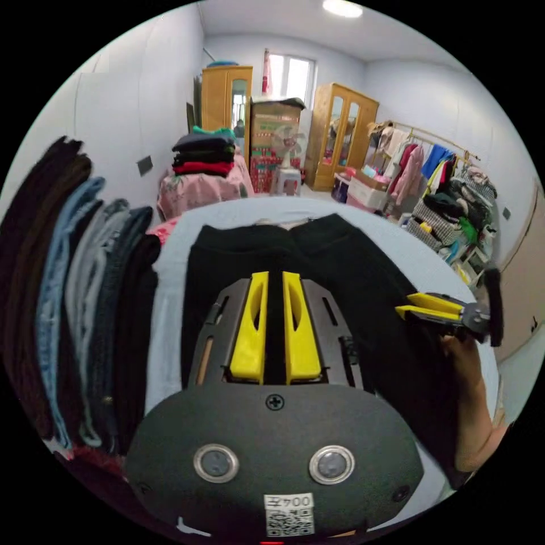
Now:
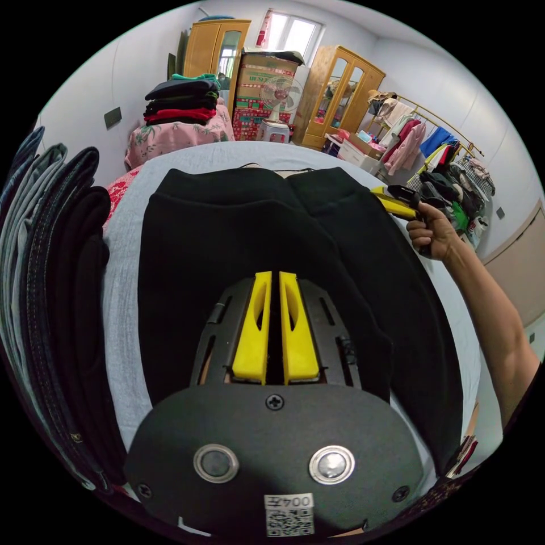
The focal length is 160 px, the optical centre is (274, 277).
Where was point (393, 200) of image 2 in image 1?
moved
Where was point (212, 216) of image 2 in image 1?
[235, 262]
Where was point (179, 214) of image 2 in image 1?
[213, 260]
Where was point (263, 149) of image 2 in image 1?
[275, 203]
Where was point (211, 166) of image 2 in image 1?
[234, 221]
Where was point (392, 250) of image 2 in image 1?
[380, 277]
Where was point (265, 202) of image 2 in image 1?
[272, 251]
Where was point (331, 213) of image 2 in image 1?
[325, 254]
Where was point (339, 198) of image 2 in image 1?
[333, 240]
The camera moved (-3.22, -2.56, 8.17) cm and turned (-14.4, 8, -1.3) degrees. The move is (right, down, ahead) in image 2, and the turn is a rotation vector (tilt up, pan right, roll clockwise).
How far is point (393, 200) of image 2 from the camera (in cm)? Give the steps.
Same point in image 1: it moved, so can't triangulate
Depth by eye ≈ 30.4 cm
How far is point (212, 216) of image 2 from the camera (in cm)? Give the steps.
Same point in image 1: (235, 262)
Lens distortion: too large to triangulate
Depth by eye ≈ 18.8 cm
